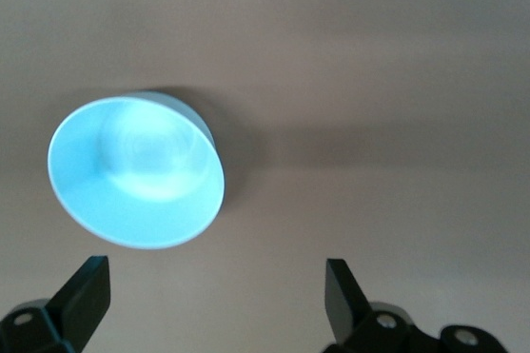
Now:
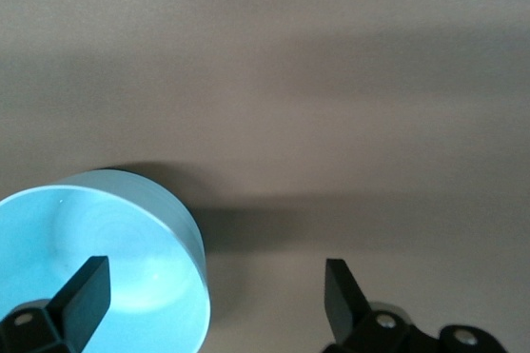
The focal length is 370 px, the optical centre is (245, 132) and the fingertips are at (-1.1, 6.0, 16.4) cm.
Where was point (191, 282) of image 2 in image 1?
[205, 177]
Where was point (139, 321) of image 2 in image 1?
[162, 208]
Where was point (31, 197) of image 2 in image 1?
[90, 111]
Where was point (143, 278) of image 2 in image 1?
[168, 175]
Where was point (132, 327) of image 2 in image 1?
[160, 211]
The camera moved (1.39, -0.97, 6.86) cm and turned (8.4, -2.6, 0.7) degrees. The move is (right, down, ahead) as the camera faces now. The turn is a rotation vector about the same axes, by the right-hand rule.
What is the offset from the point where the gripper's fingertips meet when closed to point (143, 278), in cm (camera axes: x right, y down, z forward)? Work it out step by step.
Same point in image 1: (168, 175)
Lens distortion: small
Without the rotation = (168, 175) rotated by (-8.4, 2.6, -0.7) degrees = (184, 232)
Disparity in y = 232 - 278 = -46 px
Pixels from centre = 232 - 132 = 100 px
Depth = (focal length * move down - pixels from centre * move ahead) / disparity = (370 * (-0.97) - 100 * 6.86) / (-46) = (-358.9 - 686) / (-46) = -1044.9 / (-46) = 22.7 cm
Right of the camera = (x - centre x) * depth / focal length = (143 - 245) * 22.7 / 370 = -6.3 cm
Down from the camera = (y - centre y) * depth / focal length = (278 - 132) * 22.7 / 370 = 9.0 cm
Offset = (right, down, depth) - fingertips = (-6.3, 9.0, 22.7) - (-1.1, 6.0, 16.4) = (-5.2, 3.0, 6.3) cm
If I closed now, would that point be between the fingertips? no
